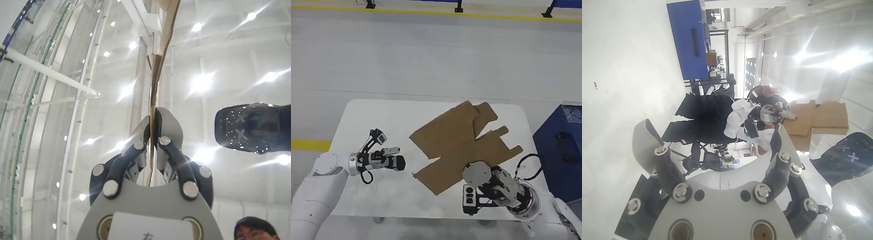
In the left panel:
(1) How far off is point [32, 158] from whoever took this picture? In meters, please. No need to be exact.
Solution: 3.62 m
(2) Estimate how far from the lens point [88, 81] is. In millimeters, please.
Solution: 3895 mm
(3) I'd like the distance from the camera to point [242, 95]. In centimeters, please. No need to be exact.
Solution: 297 cm
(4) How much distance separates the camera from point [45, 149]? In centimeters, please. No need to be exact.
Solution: 369 cm
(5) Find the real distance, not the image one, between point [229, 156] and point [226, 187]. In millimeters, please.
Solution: 1042 mm
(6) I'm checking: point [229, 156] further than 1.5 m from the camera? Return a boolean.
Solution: true
